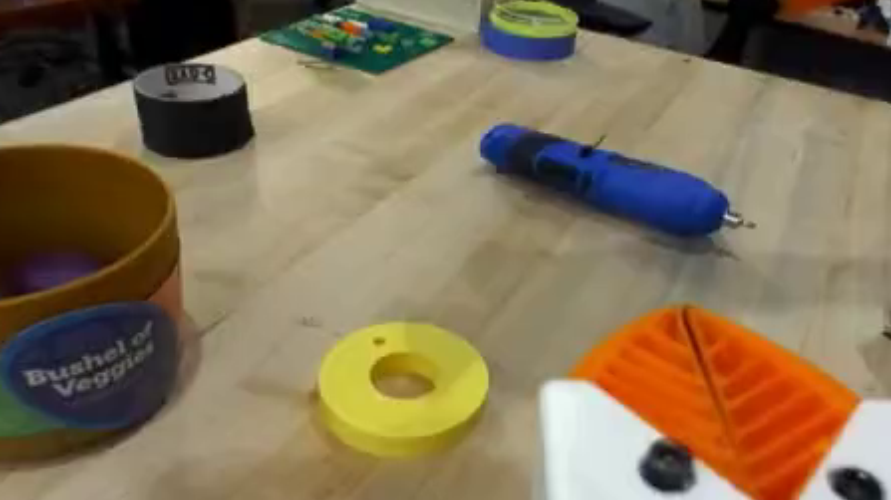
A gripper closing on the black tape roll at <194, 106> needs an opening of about 8.5 cm.
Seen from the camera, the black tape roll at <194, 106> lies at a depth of 56.9 cm.
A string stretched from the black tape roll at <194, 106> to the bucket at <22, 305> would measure 33.3 cm.
